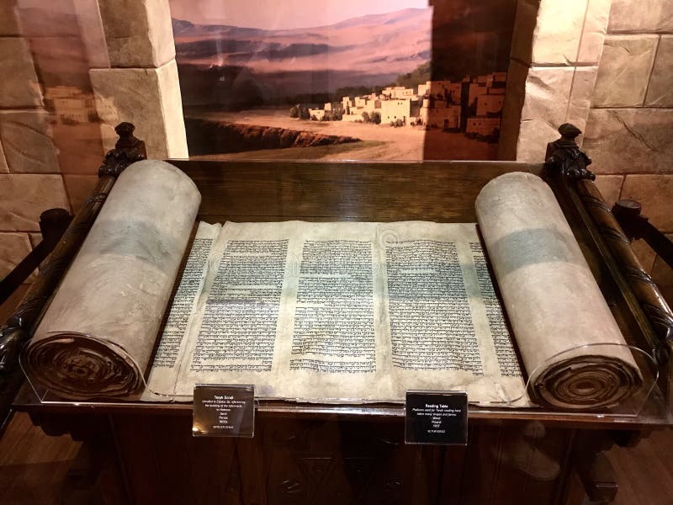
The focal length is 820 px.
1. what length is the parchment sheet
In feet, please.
Around 2.0 feet
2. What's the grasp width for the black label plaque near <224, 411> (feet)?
Around 0.3 feet
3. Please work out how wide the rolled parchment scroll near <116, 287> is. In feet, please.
Around 0.6 feet
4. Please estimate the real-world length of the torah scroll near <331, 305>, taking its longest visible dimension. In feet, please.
Around 3.3 feet
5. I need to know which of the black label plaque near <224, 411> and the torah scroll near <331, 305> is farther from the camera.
The torah scroll
